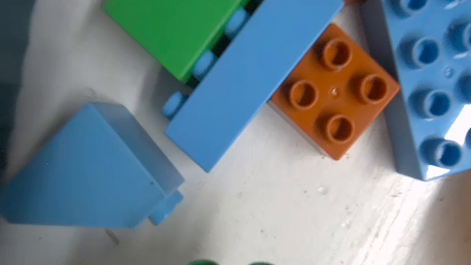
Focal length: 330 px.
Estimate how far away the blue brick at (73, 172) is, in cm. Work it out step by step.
True size ≈ 3.6 cm
Opposite edges: (46, 143), (124, 227)
Size in pixels = sqrt((124 - 46)^2 + (227 - 143)^2) = 115 px
Depth = focal length * true size / size in pixels = 330 * 3.6 / 115 = 10.3 cm
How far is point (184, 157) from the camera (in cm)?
13.8
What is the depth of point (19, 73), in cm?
12.9
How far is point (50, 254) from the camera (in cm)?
14.6
